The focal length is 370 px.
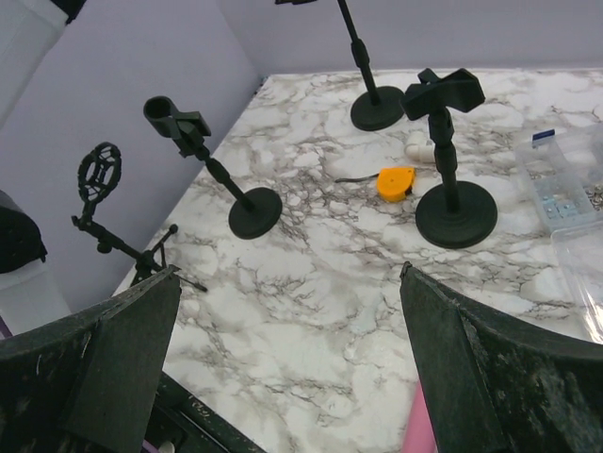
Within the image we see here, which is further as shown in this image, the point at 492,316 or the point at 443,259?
the point at 443,259

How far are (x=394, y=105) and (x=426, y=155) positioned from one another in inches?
6.11

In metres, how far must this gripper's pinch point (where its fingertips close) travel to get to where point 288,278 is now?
0.45

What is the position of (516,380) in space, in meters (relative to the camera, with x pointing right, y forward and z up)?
(0.040, 0.070, -0.029)

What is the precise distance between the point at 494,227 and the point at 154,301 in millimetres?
487

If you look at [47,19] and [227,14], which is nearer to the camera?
[47,19]

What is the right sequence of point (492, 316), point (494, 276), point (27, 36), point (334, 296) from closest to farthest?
point (492, 316) → point (27, 36) → point (494, 276) → point (334, 296)

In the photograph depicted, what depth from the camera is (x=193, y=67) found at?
2.738 feet

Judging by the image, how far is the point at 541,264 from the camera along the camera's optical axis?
1.479 feet

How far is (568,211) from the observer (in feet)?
1.42

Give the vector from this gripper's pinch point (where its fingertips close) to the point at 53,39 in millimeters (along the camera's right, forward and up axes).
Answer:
(-214, 172, 186)

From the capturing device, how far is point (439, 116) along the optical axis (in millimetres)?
381

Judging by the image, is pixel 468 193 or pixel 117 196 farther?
pixel 117 196

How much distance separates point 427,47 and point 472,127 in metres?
0.20

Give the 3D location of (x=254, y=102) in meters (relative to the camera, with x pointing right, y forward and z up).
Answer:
(-0.122, 0.914, 0.312)

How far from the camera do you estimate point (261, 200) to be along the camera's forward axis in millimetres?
695

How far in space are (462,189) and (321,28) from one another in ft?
1.57

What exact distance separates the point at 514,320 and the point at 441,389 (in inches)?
1.23

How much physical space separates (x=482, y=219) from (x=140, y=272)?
565 mm

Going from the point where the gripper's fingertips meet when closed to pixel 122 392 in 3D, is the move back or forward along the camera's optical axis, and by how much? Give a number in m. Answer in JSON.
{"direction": "back", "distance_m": 0.047}

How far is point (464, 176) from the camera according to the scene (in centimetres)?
56.2

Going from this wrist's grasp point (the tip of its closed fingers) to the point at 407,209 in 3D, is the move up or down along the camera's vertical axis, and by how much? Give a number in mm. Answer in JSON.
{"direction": "up", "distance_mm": 48}

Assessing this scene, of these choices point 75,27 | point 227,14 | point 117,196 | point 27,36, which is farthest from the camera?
point 227,14

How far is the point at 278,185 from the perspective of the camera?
72.0 cm

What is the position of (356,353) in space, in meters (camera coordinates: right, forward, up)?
(0.069, 0.487, -0.164)

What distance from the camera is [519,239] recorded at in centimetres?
47.9

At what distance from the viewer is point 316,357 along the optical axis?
1.658ft
